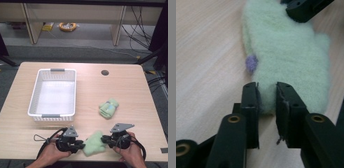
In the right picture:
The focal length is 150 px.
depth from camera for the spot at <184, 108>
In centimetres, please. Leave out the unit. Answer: 9.9
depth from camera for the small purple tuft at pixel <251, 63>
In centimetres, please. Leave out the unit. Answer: 10.4
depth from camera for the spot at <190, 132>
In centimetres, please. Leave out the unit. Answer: 9.4
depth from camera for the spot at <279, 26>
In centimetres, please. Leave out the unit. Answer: 13.5
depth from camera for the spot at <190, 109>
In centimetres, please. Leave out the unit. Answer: 10.0
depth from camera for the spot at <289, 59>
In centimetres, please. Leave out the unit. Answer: 10.5
